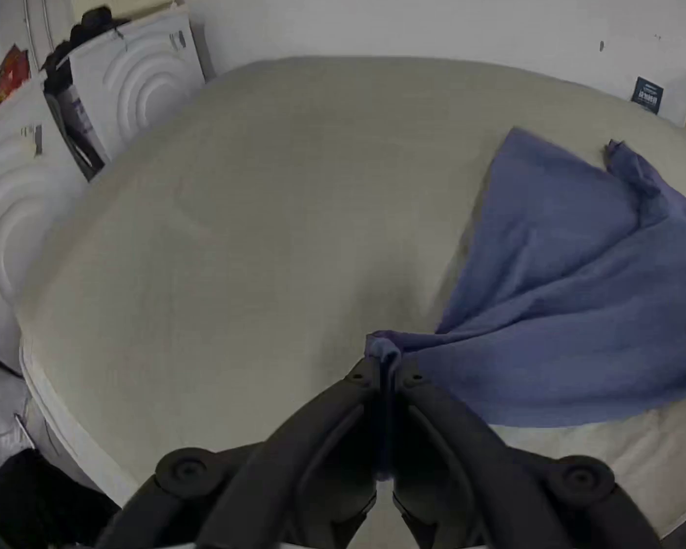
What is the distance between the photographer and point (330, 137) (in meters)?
0.368

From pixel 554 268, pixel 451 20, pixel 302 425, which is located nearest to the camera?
pixel 302 425

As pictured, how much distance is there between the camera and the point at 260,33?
2.584ft

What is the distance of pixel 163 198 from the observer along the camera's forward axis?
0.344 metres

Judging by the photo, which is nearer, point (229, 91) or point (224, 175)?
point (224, 175)

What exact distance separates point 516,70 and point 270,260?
1006 millimetres

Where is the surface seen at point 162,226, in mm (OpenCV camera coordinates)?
(-231, -53, 305)

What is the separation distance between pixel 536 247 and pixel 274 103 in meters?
0.556

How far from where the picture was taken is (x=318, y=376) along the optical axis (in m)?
0.184

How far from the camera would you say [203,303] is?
0.233 m

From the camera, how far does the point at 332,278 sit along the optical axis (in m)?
0.226

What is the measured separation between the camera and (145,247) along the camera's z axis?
0.290 meters

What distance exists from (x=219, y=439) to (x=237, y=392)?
0.039 metres

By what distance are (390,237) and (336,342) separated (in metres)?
0.105

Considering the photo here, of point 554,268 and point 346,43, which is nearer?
point 554,268

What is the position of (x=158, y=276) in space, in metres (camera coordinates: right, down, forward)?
(-0.198, 0.007, 0.259)

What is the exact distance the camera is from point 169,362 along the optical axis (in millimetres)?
206

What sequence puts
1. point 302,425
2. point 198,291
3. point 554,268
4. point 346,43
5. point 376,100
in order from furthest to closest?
point 346,43 > point 376,100 > point 198,291 > point 554,268 > point 302,425

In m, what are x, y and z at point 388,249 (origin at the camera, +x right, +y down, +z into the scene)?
(0.039, -0.021, 0.233)

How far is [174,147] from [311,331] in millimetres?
491

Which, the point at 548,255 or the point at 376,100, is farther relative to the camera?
the point at 376,100

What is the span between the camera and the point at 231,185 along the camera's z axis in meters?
0.328

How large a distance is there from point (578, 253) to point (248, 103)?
26.17 inches
